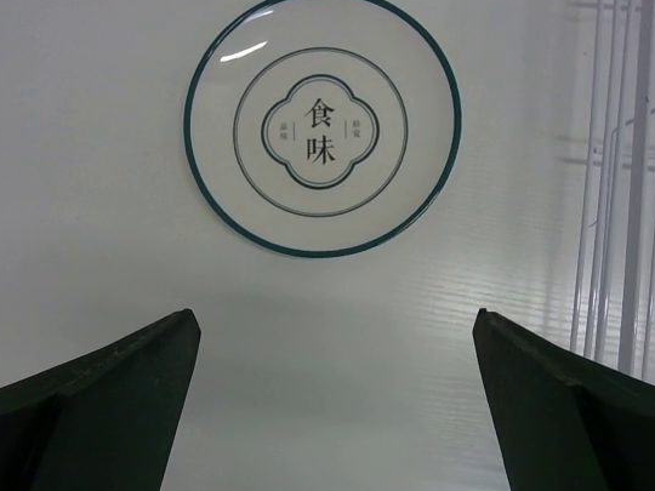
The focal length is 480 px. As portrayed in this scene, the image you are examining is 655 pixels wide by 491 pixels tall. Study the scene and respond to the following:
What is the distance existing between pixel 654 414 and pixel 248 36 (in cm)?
34.0

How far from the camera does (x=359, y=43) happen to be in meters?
0.33

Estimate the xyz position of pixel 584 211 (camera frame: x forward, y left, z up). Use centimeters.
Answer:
(30.3, -16.9, 2.2)

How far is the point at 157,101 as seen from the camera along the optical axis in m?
0.34

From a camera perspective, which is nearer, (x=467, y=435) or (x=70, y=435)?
(x=70, y=435)

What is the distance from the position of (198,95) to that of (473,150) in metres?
0.19

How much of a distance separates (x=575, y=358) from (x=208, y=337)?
0.26m

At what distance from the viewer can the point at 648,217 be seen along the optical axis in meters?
0.30

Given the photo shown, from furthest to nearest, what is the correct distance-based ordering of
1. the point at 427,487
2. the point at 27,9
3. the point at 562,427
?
1. the point at 27,9
2. the point at 427,487
3. the point at 562,427

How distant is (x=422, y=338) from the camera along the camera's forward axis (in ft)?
1.00

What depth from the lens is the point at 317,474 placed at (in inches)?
11.79

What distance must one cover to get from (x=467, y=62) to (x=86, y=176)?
0.900 ft

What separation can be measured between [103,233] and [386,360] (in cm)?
21.0

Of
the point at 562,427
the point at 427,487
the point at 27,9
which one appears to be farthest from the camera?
the point at 27,9

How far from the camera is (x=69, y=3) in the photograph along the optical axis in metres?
0.36

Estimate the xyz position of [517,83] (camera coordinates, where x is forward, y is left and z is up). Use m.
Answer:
(0.318, -0.129, 0.110)

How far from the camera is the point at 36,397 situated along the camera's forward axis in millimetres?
84

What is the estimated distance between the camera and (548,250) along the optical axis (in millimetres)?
302

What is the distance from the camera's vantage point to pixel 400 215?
1.031 ft

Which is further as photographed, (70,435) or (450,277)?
(450,277)

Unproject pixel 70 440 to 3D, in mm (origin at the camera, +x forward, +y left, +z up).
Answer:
(86, 46, -35)

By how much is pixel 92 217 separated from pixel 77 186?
26mm
